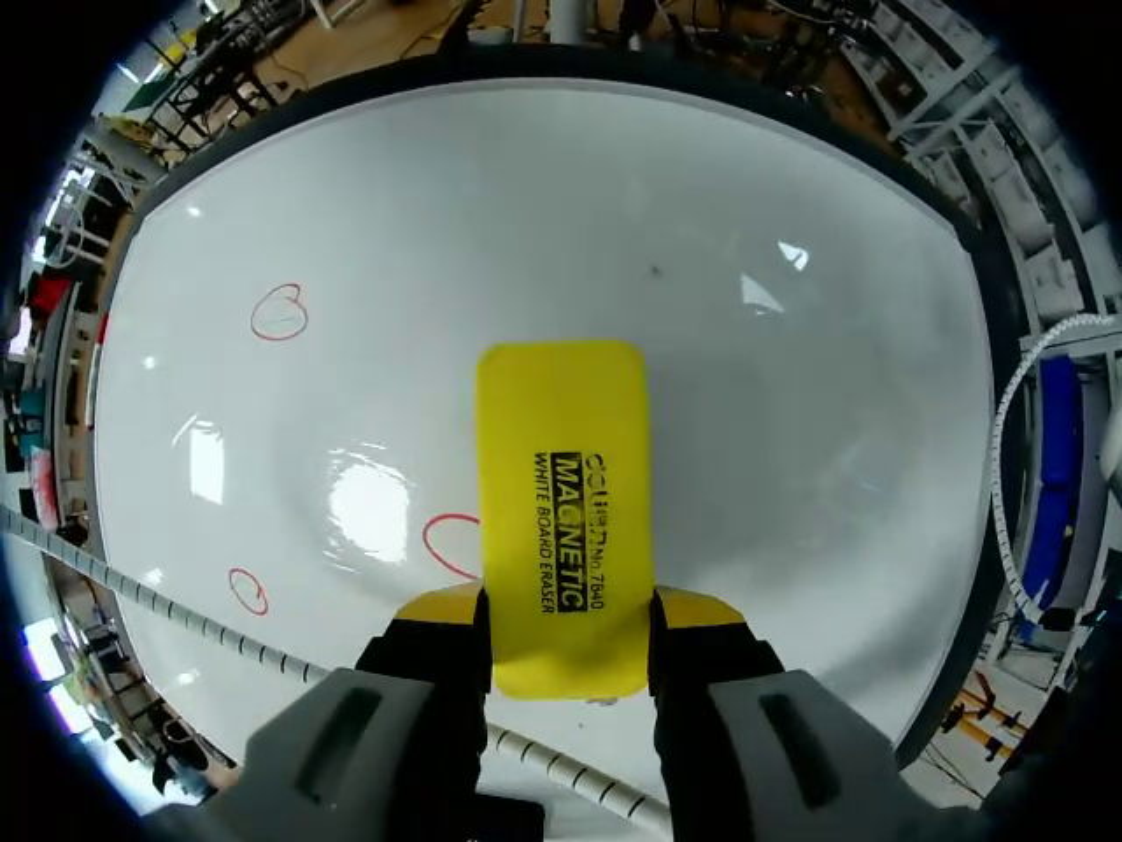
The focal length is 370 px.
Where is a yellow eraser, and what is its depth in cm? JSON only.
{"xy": [563, 430], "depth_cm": 9.0}
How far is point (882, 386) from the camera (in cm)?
14.3
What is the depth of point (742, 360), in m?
0.142
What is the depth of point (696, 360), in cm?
14.1
